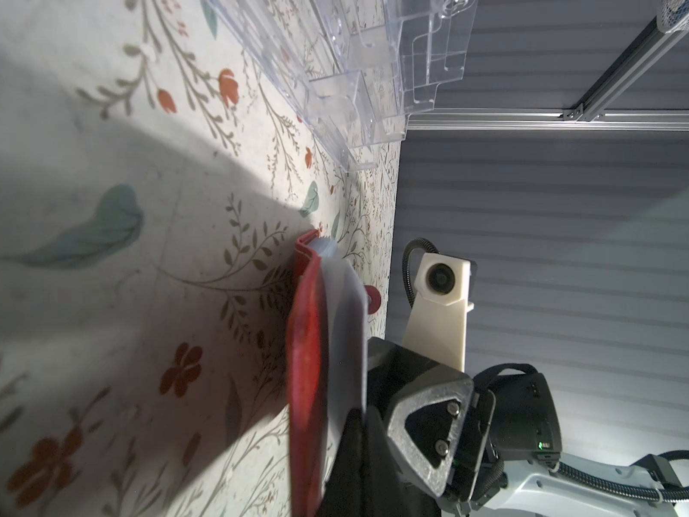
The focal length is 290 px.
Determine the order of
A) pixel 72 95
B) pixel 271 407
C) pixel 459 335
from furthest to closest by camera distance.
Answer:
pixel 459 335 > pixel 271 407 > pixel 72 95

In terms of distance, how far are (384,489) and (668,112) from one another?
0.965 meters

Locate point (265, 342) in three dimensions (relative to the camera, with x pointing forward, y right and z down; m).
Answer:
(0.147, -0.039, 0.039)

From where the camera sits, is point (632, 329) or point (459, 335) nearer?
point (459, 335)

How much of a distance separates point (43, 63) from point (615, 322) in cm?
94.3

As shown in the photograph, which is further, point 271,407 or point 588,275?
point 588,275

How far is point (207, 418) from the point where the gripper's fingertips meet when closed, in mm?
58

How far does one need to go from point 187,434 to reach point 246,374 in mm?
34

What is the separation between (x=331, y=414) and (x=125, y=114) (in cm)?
10.2

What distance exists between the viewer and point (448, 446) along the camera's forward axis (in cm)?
15.2

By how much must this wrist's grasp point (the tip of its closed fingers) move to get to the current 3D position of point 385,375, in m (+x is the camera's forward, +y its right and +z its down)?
(0.097, 0.022, 0.023)

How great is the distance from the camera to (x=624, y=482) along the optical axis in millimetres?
275

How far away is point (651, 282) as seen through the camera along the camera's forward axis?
2.105 ft

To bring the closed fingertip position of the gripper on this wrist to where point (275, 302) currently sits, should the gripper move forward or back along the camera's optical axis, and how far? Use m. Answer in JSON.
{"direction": "forward", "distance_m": 0.061}

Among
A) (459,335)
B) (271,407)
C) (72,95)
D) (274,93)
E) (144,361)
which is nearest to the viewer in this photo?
(72,95)

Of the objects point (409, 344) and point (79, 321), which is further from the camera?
point (409, 344)

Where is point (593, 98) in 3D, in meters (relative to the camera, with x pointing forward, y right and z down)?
(0.608, 0.550, -0.331)

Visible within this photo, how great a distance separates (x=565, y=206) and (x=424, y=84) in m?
0.658

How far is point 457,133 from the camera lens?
0.761 metres

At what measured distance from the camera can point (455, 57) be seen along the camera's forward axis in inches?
9.03

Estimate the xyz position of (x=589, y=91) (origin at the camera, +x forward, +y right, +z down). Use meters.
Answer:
(0.612, 0.546, -0.348)

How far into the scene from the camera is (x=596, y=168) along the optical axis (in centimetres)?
67.2

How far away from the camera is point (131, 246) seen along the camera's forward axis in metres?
0.078

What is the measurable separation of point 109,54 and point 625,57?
78.5cm

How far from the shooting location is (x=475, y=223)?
734 mm

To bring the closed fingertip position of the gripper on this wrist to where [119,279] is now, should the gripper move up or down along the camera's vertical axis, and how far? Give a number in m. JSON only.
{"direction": "up", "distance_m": 0.045}

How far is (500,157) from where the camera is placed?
0.727 m
